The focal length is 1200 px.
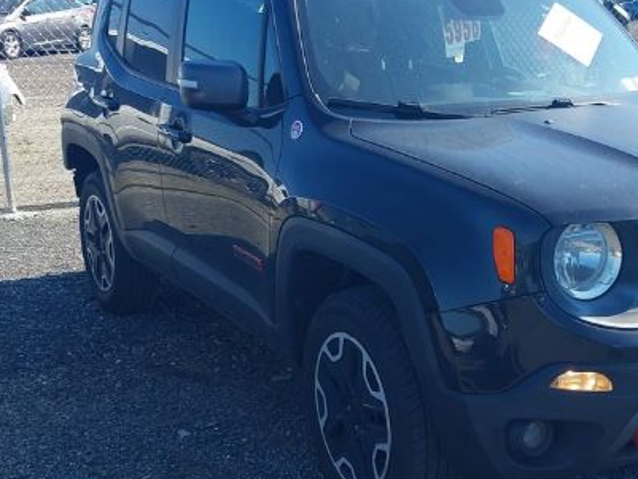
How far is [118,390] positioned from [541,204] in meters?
2.87

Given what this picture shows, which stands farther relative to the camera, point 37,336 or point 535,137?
point 37,336

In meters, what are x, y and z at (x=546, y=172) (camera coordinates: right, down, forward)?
(0.74, -0.22, 3.84)

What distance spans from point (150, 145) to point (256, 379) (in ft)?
4.06

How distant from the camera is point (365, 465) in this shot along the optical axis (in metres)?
4.14

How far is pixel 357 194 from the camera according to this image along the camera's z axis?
13.4ft

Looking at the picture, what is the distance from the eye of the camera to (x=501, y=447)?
3.60 metres

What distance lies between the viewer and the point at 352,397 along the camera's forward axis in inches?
164

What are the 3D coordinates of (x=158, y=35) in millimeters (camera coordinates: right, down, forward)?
(-767, -979, 5915)

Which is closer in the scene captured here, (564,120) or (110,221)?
(564,120)

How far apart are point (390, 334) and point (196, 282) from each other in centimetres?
177

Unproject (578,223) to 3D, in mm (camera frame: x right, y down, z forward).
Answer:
(781, -49, 3568)

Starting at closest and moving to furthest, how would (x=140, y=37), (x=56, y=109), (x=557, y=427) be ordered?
1. (x=557, y=427)
2. (x=140, y=37)
3. (x=56, y=109)

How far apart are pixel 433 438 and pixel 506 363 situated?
1.45ft

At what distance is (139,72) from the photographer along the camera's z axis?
606 centimetres

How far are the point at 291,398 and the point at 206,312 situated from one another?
1.53m

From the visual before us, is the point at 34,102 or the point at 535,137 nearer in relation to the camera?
the point at 535,137

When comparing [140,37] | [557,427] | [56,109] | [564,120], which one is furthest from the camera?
[56,109]

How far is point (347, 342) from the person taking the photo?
4.15 metres

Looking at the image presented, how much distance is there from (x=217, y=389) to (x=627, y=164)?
259 cm

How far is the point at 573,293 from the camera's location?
3.58 metres

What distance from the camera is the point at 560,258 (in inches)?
142

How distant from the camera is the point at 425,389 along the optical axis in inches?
148
